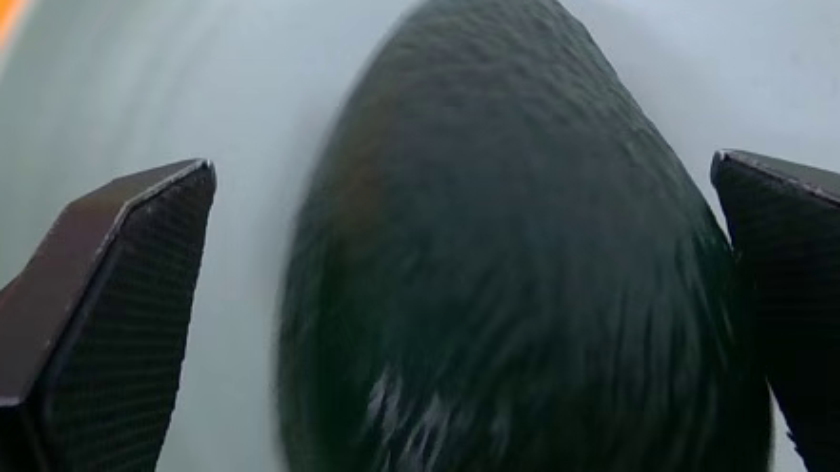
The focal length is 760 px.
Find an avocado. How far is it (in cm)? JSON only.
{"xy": [524, 311], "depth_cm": 7.5}
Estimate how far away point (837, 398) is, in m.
0.075
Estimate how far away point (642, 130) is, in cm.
9.7
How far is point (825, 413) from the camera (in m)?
0.077
